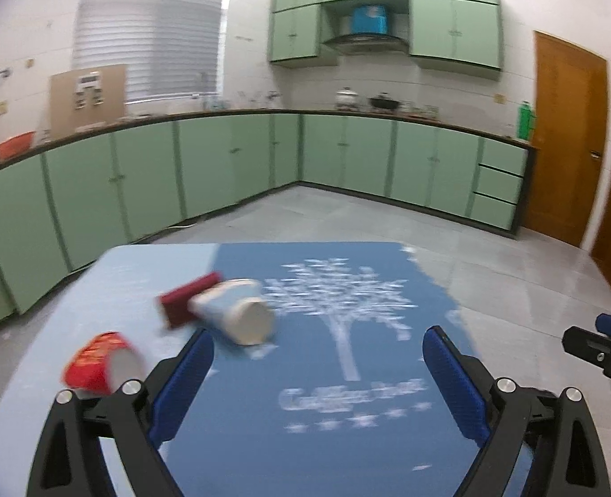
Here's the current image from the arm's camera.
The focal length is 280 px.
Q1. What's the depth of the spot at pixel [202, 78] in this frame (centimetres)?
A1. 189.2 centimetres

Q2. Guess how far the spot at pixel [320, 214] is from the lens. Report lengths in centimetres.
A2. 203.3 centimetres

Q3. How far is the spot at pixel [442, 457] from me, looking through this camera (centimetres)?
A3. 15.0 centimetres

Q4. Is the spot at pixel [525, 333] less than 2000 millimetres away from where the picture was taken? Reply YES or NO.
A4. YES

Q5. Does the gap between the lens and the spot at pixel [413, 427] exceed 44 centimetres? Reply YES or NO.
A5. NO

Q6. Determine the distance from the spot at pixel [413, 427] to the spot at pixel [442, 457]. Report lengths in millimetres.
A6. 40 millimetres

